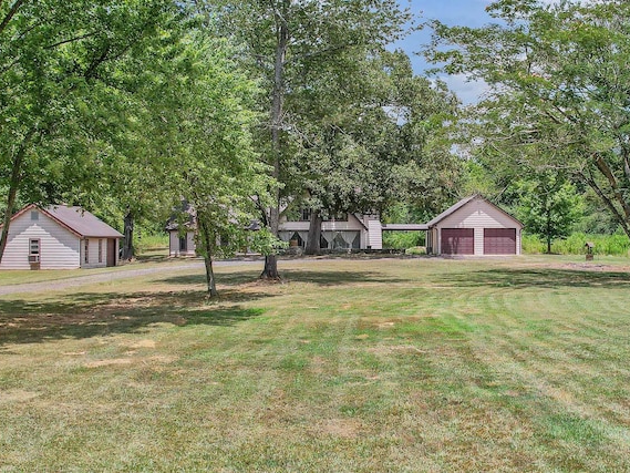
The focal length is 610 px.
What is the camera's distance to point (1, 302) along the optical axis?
57.1 feet

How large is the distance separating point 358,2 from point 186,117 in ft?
36.9

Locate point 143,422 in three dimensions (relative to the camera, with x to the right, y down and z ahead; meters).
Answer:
(-1.56, 1.69, 5.49)

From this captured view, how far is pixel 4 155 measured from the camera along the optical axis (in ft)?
37.9

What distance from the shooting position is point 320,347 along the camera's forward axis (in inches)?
366

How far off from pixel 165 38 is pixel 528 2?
652 inches

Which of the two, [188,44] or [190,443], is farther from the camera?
[188,44]

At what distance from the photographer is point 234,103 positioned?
16.2 m

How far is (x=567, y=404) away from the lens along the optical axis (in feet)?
19.3

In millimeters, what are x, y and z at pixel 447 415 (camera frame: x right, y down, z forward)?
(1220, 1648, 5605)

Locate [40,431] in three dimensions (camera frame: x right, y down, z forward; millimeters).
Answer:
(-2403, 1705, 5263)

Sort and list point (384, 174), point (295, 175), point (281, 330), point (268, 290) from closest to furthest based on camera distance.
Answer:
point (281, 330) < point (268, 290) < point (295, 175) < point (384, 174)

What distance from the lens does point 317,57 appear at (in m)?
25.1

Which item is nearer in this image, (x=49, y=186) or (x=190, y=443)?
(x=190, y=443)

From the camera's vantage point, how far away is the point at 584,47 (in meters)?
21.5

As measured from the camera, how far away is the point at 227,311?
14.9m

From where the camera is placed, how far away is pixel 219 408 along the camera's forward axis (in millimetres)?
5946

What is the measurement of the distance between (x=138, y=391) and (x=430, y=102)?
44.3 meters

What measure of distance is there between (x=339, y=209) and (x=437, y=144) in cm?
2354

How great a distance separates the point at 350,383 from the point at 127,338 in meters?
5.30

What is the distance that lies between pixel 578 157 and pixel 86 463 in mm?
23924

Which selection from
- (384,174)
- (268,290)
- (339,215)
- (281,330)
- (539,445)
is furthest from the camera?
(339,215)

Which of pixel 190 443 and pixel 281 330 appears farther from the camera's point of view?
pixel 281 330
